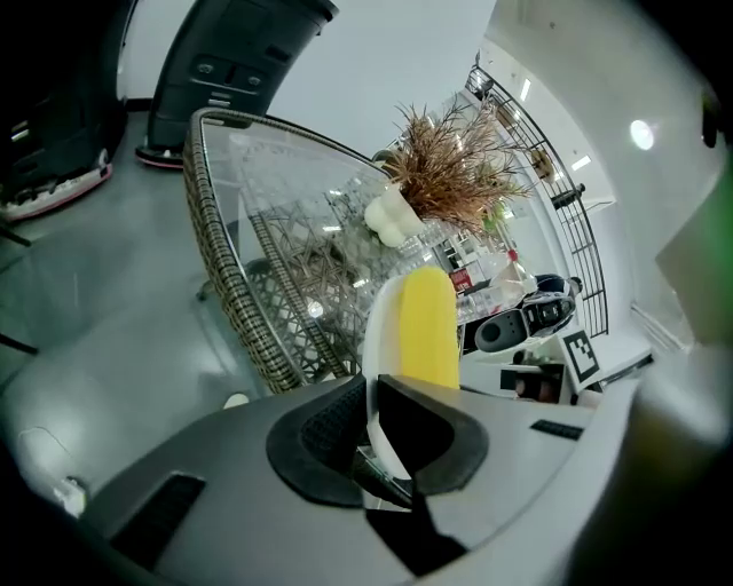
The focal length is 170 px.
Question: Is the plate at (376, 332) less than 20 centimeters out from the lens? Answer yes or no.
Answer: yes

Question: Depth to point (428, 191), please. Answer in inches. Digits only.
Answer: 8.7

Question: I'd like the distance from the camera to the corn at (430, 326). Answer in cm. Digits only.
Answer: 12.8

